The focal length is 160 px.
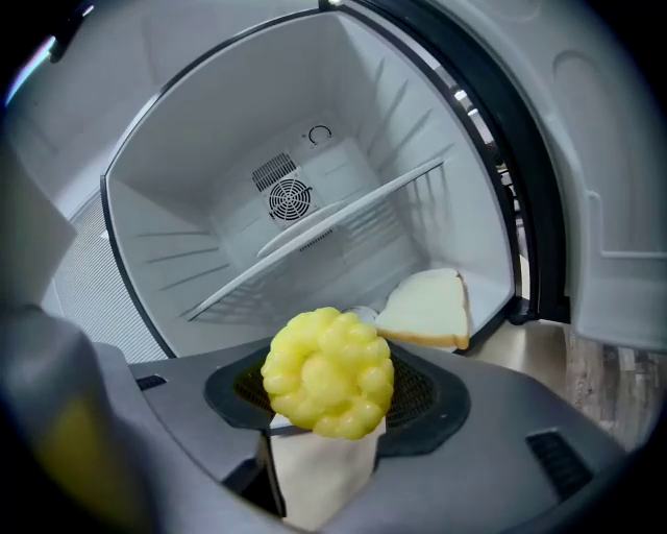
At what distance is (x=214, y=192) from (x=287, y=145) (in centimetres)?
18.2

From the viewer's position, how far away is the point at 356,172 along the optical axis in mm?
284

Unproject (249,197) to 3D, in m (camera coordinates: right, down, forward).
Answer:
(-0.174, -0.133, 0.287)

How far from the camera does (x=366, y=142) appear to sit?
0.776 ft

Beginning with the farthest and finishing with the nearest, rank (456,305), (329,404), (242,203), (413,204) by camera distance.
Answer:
1. (242,203)
2. (413,204)
3. (456,305)
4. (329,404)

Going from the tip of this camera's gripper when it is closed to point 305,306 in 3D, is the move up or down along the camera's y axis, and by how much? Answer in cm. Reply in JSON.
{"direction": "down", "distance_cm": 4.0}

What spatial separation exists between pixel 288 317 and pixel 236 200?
27.4 centimetres

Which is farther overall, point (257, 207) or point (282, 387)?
point (257, 207)

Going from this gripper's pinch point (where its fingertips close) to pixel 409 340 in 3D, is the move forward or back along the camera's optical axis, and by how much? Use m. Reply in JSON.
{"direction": "forward", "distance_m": 0.041}

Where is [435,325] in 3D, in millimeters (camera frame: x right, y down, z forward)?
(101, 64, 137)

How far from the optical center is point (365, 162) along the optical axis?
27.9cm

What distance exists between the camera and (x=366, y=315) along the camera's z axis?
238 mm

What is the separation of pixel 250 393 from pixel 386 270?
0.994 feet

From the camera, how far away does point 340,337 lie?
0.08 meters

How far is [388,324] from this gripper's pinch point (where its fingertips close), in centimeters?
9.9

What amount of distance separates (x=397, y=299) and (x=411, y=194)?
6.40 inches

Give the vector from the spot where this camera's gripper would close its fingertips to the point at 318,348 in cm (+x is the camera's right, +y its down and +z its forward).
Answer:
(-0.2, -0.6, -2.7)

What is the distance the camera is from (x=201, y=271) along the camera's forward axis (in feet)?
0.69

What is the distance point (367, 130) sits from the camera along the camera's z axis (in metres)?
0.21

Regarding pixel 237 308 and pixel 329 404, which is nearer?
pixel 329 404

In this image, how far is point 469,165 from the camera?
0.11 meters

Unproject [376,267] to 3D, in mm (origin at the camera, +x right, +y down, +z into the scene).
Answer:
(87, 10, 318)

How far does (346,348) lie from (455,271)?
0.20 metres

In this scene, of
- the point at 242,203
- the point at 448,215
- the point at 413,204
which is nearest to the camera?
the point at 448,215

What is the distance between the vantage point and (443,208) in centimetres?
17.4

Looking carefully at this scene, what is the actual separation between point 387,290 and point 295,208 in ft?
0.82

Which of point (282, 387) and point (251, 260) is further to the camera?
point (251, 260)
